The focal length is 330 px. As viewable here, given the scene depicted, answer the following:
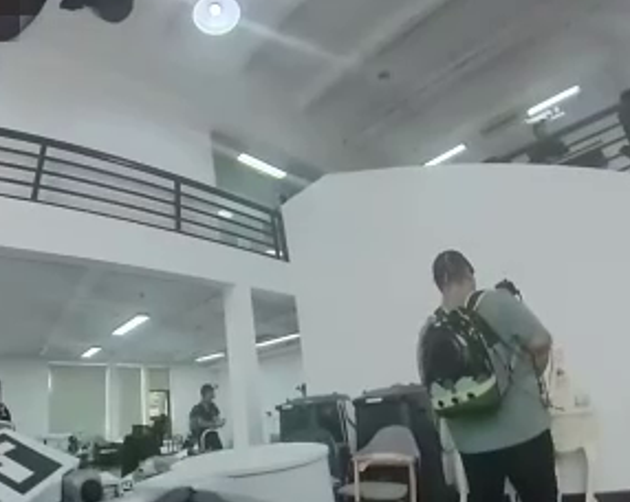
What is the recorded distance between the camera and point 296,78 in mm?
4578

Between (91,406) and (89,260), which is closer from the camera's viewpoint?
(89,260)

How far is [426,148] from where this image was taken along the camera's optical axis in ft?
20.720

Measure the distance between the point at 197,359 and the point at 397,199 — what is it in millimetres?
3988

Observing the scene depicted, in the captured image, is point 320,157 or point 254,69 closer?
point 254,69

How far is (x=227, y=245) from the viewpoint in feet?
11.198

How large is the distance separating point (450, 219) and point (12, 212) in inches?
141.21

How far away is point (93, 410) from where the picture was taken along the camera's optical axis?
402.9 cm

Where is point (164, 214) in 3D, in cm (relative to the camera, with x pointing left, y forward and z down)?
(148.3, 317.2, -41.6)

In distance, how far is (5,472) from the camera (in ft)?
0.322

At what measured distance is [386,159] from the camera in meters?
6.338

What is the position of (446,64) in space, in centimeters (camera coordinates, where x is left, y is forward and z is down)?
(-200.1, 493.9, -274.0)

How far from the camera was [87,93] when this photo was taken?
3038 millimetres

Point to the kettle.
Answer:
(261, 474)

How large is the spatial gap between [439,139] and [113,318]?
6071 millimetres

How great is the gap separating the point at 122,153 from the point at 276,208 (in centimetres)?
203.0

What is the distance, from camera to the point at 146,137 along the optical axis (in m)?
3.405

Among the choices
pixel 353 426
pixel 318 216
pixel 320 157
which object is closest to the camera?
pixel 353 426
